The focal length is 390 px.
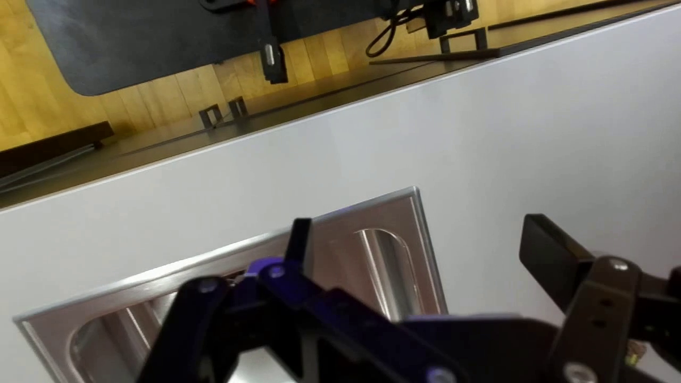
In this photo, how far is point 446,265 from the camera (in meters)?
0.485

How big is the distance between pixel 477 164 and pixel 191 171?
1.020 feet

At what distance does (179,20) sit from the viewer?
360 mm

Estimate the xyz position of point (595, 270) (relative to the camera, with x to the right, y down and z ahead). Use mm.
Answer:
(73, 22, 114)

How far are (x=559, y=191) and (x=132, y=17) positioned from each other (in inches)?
19.63

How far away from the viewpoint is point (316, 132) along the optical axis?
0.400 metres

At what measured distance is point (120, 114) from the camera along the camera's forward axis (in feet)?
3.556

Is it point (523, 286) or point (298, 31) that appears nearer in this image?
point (298, 31)

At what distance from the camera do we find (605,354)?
7.3 centimetres

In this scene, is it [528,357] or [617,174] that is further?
[617,174]

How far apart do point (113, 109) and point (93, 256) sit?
0.829m

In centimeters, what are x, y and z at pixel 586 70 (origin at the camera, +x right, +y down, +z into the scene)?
(26.2, -13.3, 42.3)

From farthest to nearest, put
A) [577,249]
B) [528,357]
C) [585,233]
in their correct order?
[585,233] > [577,249] > [528,357]

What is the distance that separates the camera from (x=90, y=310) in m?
0.423

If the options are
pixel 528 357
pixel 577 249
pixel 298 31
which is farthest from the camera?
pixel 298 31

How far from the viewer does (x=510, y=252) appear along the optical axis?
0.490 meters

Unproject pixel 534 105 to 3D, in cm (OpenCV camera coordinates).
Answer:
(20.9, -9.7, 43.0)

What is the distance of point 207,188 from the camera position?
401mm

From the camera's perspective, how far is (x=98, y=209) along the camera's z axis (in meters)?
0.392

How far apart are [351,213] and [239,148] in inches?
5.46

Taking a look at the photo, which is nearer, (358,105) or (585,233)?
(358,105)

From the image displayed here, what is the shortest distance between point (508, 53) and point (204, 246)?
1.262 feet

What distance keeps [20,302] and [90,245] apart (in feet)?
0.332
